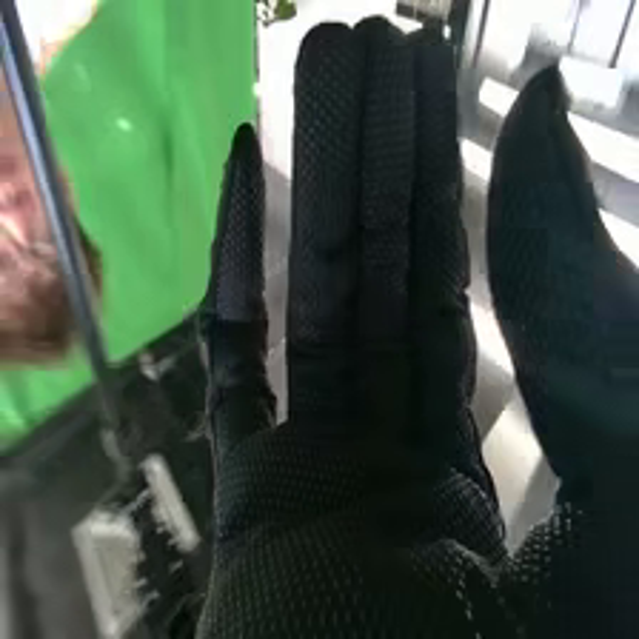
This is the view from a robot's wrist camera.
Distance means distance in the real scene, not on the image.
direct distance the point at 144,229–the point at 183,41: 18in
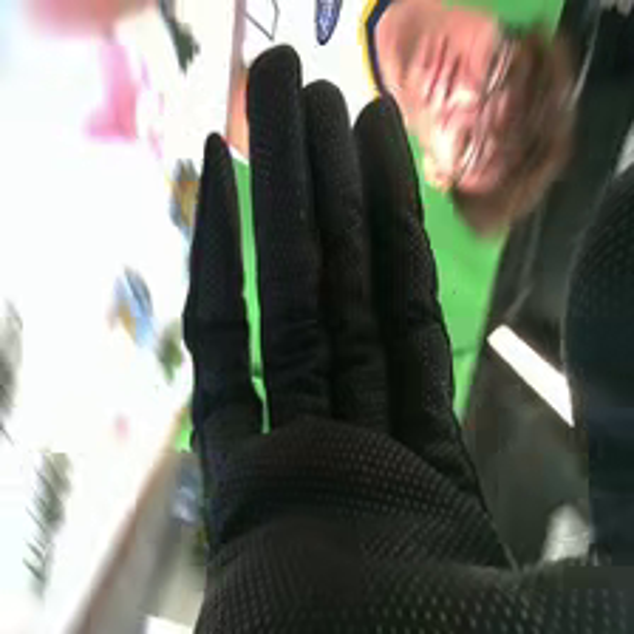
direct distance the point at 137,103–the point at 1,349: 5in
